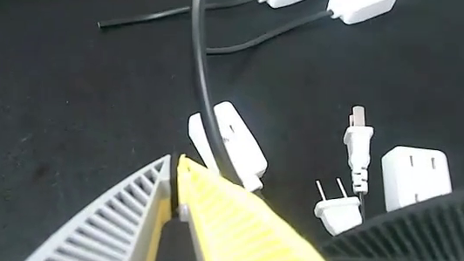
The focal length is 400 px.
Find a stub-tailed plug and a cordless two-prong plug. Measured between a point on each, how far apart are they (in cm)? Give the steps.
Stub-tailed plug: at (356, 147), depth ~ 23.7 cm
Cordless two-prong plug: at (336, 208), depth ~ 21.8 cm
Gap across the image ~ 3.6 cm
Depth gap = 23.7 - 21.8 = 1.9 cm
Distance = sqrt(gap across the image**2 + depth gap**2) = sqrt(3.6**2 + 1.9**2) = 4.1 cm
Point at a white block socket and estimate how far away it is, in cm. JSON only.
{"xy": [414, 175], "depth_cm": 22.2}
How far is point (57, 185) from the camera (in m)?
0.233
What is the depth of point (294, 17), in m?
0.322
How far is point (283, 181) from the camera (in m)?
0.239
